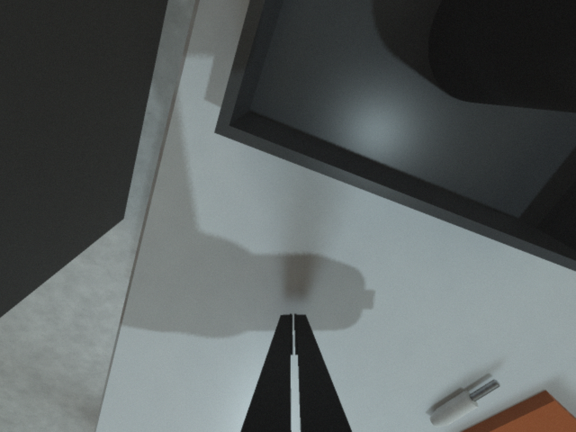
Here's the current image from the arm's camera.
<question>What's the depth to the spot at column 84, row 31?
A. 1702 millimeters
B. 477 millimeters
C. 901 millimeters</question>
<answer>B. 477 millimeters</answer>
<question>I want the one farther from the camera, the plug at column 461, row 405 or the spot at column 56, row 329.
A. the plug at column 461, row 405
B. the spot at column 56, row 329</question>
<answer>B. the spot at column 56, row 329</answer>
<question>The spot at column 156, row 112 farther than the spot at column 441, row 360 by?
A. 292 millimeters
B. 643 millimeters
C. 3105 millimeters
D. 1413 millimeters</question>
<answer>B. 643 millimeters</answer>
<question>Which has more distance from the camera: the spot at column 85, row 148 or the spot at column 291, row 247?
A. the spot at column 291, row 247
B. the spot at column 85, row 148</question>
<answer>B. the spot at column 85, row 148</answer>
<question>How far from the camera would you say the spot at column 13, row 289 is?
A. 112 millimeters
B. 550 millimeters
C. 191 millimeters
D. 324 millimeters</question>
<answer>B. 550 millimeters</answer>
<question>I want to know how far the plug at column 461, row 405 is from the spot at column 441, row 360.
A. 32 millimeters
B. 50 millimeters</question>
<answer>A. 32 millimeters</answer>
